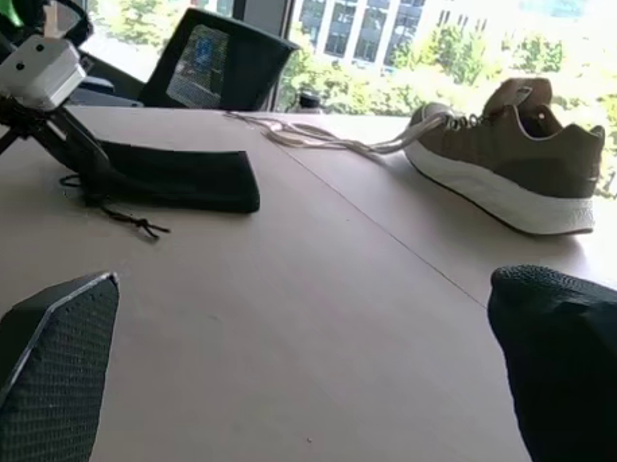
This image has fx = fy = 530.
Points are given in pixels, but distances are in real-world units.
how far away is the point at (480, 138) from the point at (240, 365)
About 399 mm.
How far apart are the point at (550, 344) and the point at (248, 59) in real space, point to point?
About 954 mm.
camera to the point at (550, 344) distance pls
About 83 mm.
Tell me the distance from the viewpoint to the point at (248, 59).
About 968 mm.
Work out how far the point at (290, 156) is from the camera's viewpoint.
About 600 mm.
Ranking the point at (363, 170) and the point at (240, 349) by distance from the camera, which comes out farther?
The point at (363, 170).
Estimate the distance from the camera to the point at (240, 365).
About 282 mm.
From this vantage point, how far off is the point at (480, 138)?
About 574 mm.
